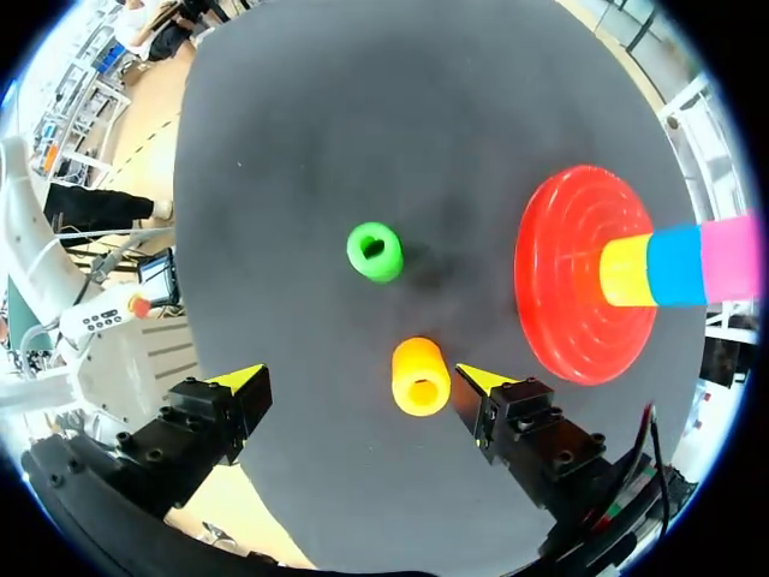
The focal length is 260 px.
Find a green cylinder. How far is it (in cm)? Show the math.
Location: (382, 255)
Endpoints: (352, 264), (398, 241)
Apparent size = √((398 - 352)² + (264 - 241)²) = 51 px
True size ≈ 2.2 cm
Distance from the camera = focal length × true size / apparent size = 260 × 2.2 / 51 = 11.2 cm
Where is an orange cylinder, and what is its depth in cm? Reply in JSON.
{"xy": [421, 373], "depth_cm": 10.5}
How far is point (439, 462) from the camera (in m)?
0.15
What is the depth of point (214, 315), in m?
0.18
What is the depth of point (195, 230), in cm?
18.5
